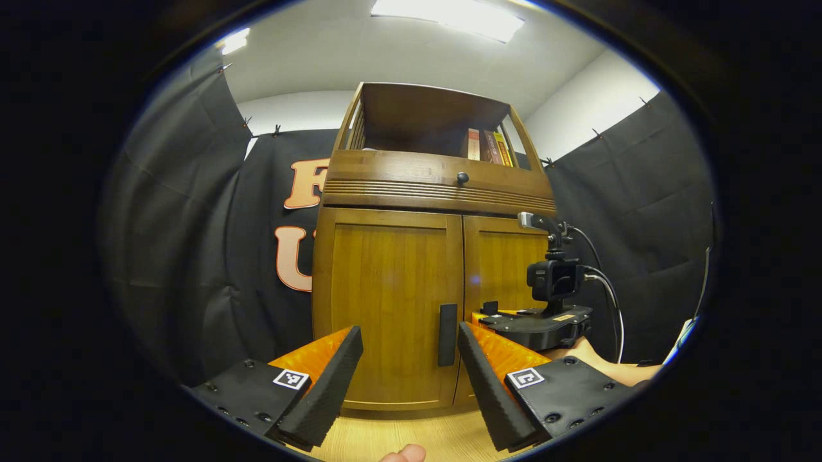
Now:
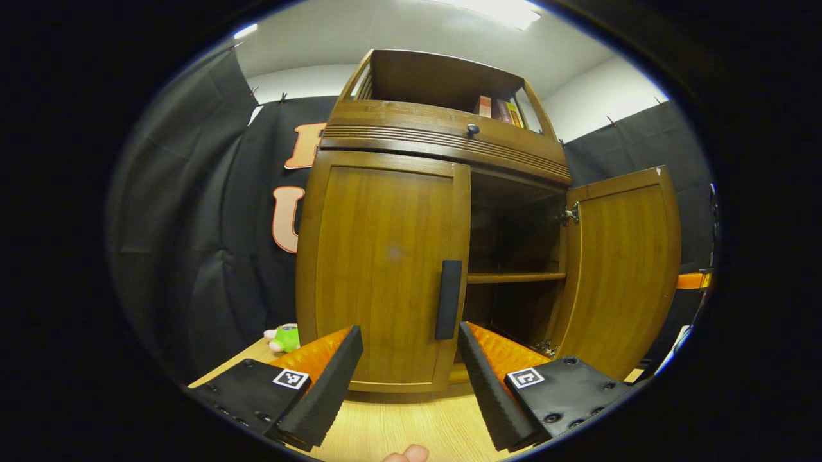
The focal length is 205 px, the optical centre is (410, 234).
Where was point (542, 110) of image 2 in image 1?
[527, 137]
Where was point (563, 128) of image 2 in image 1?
[551, 145]
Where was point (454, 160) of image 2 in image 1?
[446, 211]
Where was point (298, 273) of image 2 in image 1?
[314, 319]
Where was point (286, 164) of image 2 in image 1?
[286, 204]
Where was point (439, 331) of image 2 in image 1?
[441, 359]
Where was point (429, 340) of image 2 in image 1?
[434, 366]
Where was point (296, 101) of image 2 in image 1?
[290, 134]
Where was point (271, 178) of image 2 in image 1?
[272, 216]
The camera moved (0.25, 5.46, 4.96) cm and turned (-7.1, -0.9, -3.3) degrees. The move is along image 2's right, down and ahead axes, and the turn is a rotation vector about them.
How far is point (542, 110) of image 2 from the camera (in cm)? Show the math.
In image 1: (527, 137)
Lens distortion: too large to triangulate
Depth by eye ≈ 42.8 cm
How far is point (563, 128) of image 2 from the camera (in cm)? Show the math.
In image 1: (551, 145)
Lens distortion: too large to triangulate
Depth by eye ≈ 124.2 cm
